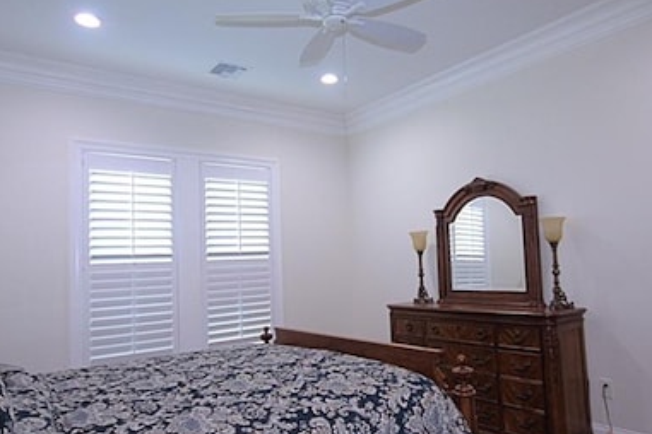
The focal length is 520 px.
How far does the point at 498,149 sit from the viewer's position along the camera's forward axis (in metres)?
3.97

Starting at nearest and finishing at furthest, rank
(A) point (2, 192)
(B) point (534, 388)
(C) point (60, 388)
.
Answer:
(C) point (60, 388) → (B) point (534, 388) → (A) point (2, 192)

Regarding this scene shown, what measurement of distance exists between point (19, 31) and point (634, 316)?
4283mm

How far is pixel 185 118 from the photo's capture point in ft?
15.2

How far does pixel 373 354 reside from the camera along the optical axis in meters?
2.65

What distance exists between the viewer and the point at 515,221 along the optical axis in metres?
3.76

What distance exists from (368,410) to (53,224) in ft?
9.89

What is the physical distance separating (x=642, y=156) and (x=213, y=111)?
345cm

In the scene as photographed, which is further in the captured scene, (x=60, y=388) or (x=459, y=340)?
(x=459, y=340)

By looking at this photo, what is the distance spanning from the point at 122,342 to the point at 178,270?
696 millimetres

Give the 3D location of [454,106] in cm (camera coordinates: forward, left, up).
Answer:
(437, -110, 94)

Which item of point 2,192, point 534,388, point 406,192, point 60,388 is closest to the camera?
point 60,388

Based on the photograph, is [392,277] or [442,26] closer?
[442,26]

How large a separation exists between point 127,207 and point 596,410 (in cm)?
371

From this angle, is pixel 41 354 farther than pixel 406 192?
No

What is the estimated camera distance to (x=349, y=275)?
543 cm

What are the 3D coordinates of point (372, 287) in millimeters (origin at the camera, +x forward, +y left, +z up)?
(5192, -472, -711)

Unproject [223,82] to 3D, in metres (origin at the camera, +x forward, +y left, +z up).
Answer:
(4.49, 0.87, 1.15)

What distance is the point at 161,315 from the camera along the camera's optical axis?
428 centimetres

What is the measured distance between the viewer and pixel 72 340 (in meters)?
3.90

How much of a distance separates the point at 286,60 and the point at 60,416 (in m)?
2.92

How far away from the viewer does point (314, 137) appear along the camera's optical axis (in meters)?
5.40

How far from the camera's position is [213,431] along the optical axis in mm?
1673
